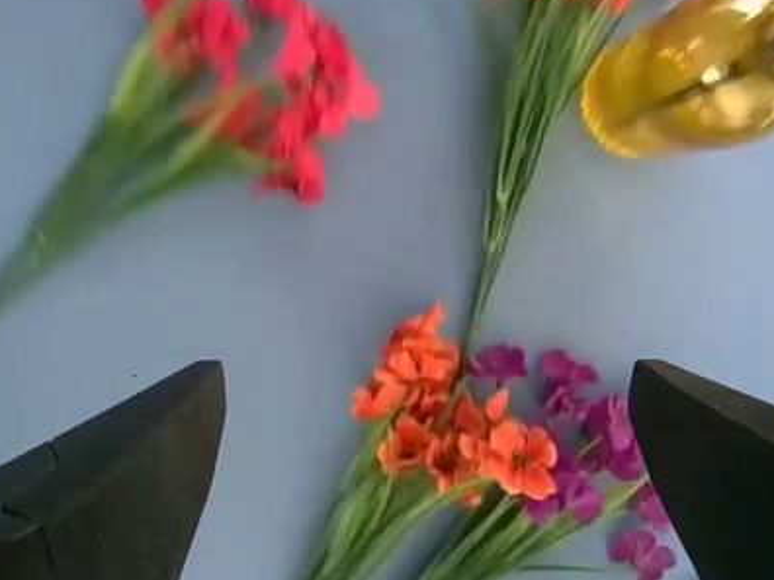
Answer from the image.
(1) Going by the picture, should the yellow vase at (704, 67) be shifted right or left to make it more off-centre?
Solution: right
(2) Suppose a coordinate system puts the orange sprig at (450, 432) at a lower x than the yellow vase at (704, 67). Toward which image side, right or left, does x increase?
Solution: right
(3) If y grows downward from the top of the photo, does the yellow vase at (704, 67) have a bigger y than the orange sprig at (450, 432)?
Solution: no
